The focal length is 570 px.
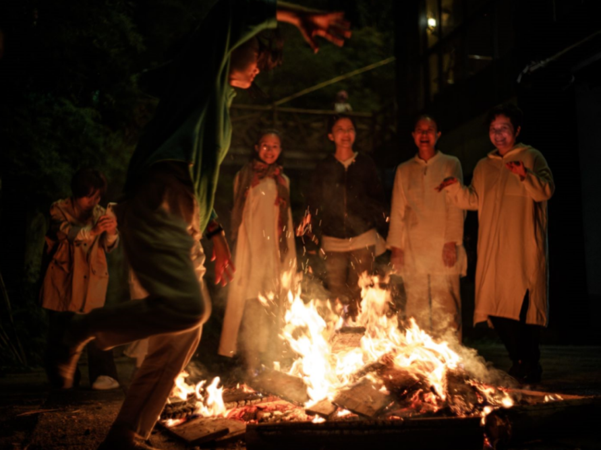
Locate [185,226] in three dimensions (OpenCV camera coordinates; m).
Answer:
(-0.59, 0.01, 2.93)

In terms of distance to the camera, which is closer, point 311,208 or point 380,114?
point 311,208

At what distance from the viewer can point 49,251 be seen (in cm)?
605

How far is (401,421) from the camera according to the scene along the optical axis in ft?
10.7

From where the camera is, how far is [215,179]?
319 centimetres

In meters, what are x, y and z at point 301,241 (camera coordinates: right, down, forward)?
(0.02, 0.26, 9.01)

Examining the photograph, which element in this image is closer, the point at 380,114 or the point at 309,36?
the point at 309,36

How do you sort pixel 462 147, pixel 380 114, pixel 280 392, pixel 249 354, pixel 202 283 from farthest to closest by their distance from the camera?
pixel 380 114 > pixel 462 147 > pixel 249 354 > pixel 280 392 > pixel 202 283

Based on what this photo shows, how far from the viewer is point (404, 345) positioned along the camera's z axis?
488cm

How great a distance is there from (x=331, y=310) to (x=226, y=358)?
217 cm

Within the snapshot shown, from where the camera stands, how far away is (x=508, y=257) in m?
5.74

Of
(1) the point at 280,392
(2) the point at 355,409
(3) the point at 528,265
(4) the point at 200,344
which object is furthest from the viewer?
(4) the point at 200,344

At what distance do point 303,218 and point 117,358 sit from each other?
4.45 m

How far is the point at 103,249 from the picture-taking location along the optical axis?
617 centimetres

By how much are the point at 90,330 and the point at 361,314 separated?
3624 millimetres

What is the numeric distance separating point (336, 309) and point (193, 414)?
2.64 metres

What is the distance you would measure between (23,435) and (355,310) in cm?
380

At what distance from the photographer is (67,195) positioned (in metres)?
10.4

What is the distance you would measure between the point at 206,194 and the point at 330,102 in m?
22.0

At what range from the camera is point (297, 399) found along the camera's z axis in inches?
178

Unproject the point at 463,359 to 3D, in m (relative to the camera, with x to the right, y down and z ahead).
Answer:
(1.43, 1.18, 4.96)

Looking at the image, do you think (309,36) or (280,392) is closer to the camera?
(309,36)

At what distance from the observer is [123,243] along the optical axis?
2.99 m
